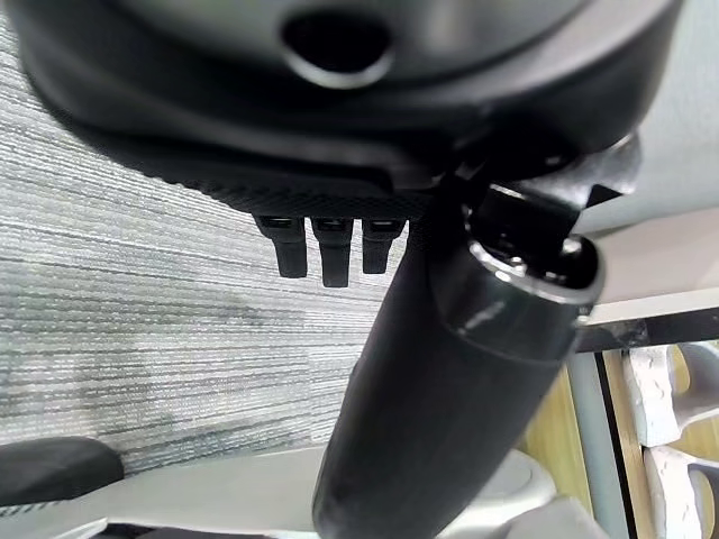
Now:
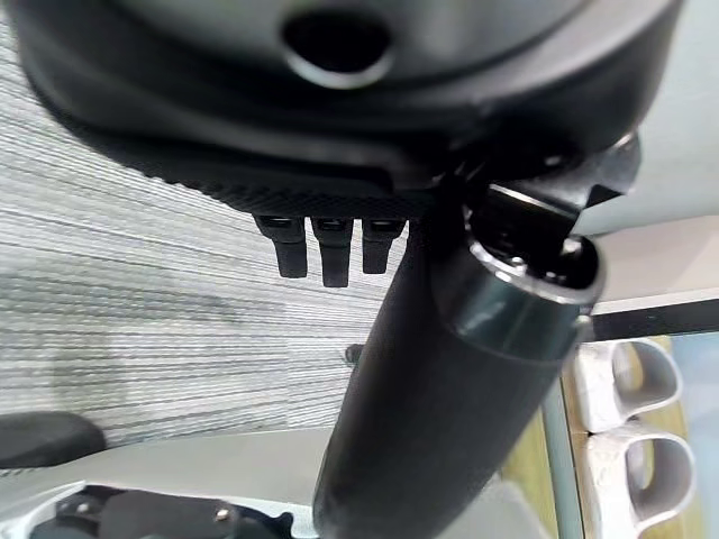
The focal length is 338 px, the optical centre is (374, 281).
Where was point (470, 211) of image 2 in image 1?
on the gripper
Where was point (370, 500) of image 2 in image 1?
on the gripper
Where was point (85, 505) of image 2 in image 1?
out of view
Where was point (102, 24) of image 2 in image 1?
on the gripper
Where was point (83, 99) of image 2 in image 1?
on the gripper
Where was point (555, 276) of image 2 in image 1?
on the gripper
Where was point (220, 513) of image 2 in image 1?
out of view
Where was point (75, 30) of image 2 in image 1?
on the gripper
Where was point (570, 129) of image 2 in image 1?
on the gripper
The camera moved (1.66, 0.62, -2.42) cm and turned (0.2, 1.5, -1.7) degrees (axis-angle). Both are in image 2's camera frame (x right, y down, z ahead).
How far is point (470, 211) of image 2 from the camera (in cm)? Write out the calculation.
In image 1: it moves with the camera, so can't triangulate
Estimated depth: about 6.0 cm
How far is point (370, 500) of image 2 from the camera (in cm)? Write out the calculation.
In image 1: it moves with the camera, so can't triangulate
Estimated depth: about 7.3 cm
